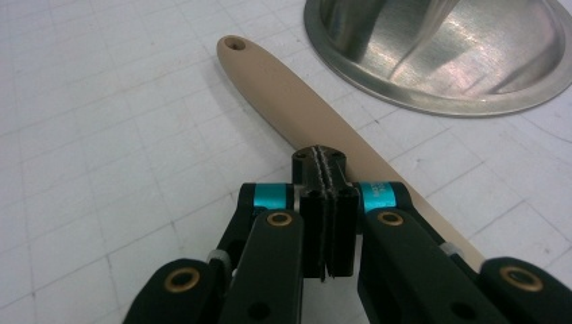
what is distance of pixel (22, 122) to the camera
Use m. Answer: 0.14
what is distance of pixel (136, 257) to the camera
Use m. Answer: 0.10
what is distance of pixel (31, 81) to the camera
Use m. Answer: 0.15
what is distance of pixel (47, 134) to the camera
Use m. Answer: 0.13
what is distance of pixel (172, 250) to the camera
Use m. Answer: 0.10
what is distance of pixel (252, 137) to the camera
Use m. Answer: 0.13
